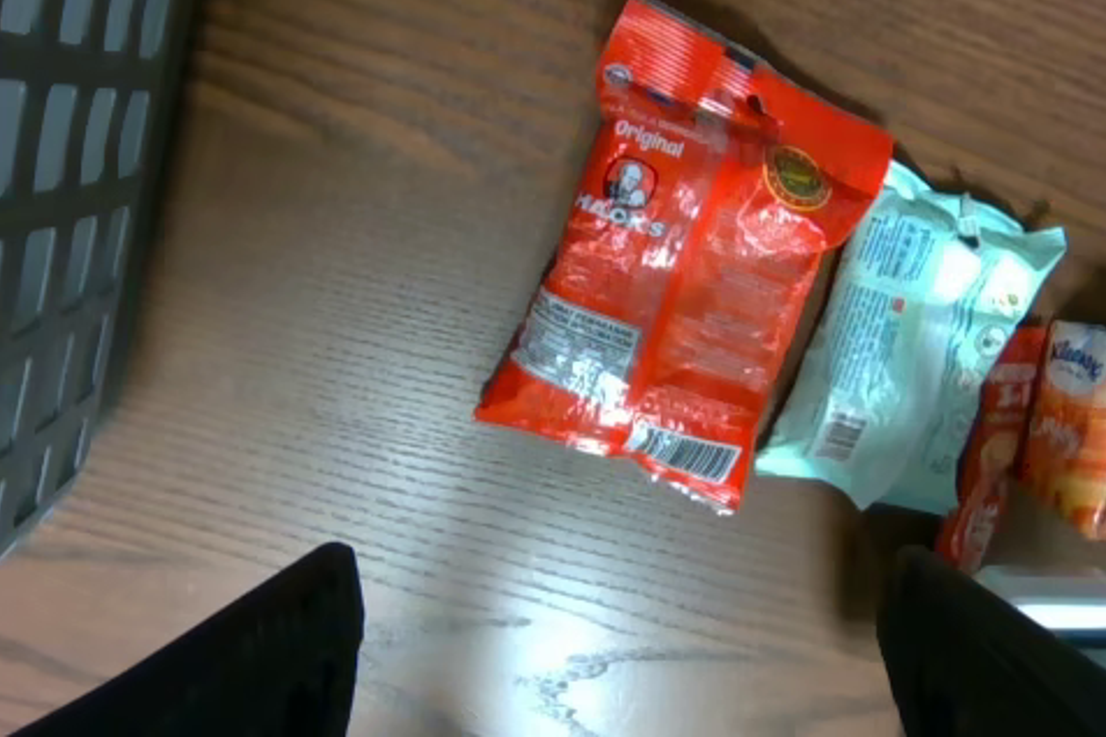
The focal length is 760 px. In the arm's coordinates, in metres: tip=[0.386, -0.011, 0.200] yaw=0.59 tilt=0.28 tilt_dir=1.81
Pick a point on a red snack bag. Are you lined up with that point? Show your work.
Red snack bag: at (736, 170)
Going straight down, the gripper lands at: (561, 319)
Error right in the picture ≈ 0.059 m
Error up in the picture ≈ 0.053 m
Picture right, in the arm's axes = (cos(yaw), sin(yaw)) = (cos(0.59), sin(0.59)) = (0.831, 0.556)
Picture up, in the arm's axes = (-sin(yaw), cos(yaw)) = (-0.556, 0.831)
Move = error right × picture right + error up × picture up = 0.059 × (0.831, 0.556) + 0.053 × (-0.556, 0.831) = (0.020, 0.077) m
New position = tip + move = (0.386, -0.011) + (0.020, 0.077) = (0.406, 0.066) m
Distance to move = √(0.020² + 0.077²) = 0.080 m
Lined up (within 0.02 m)? 0.080 ≥ 0.02, so no
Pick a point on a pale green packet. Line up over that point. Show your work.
Pale green packet: at (942, 274)
Going straight down, the gripper lands at: (561, 319)
Error right in the picture ≈ 0.142 m
Error up in the picture ≈ 0.017 m
Picture right, in the arm's axes = (cos(yaw), sin(yaw)) = (cos(0.59), sin(0.59)) = (0.831, 0.556)
Picture up, in the arm's axes = (-sin(yaw), cos(yaw)) = (-0.556, 0.831)
Move = error right × picture right + error up × picture up = 0.142 × (0.831, 0.556) + 0.017 × (-0.556, 0.831) = (0.109, 0.093) m
New position = tip + move = (0.386, -0.011) + (0.109, 0.093) = (0.495, 0.082) m
Distance to move = √(0.109² + 0.093²) = 0.143 m
Already lined up (within 0.02 m)? 0.143 ≥ 0.02, so no
